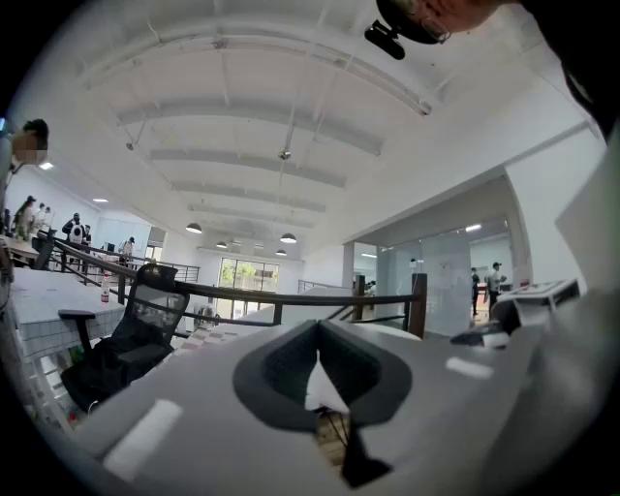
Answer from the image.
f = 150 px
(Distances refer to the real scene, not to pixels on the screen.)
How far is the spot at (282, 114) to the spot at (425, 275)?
314 cm.
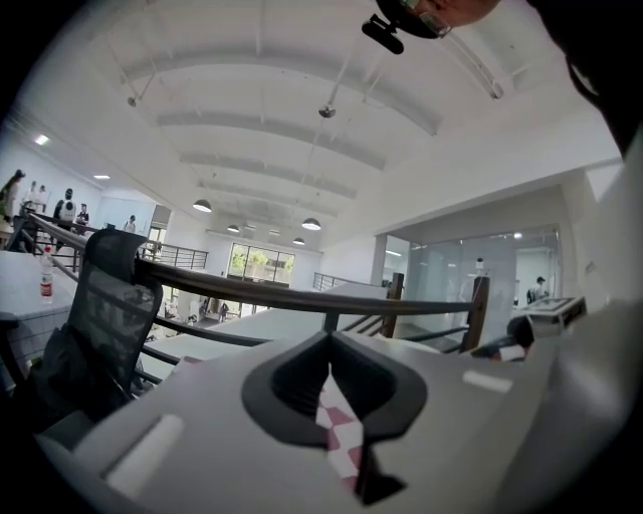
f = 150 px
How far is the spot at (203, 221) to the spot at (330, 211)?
482 cm.
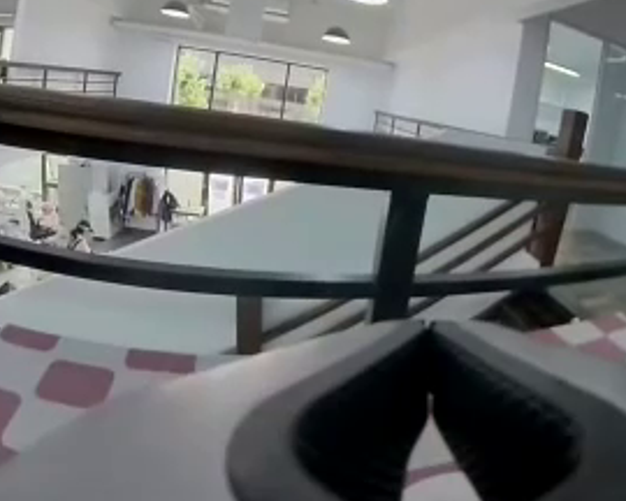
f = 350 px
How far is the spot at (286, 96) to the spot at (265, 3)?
150 cm.
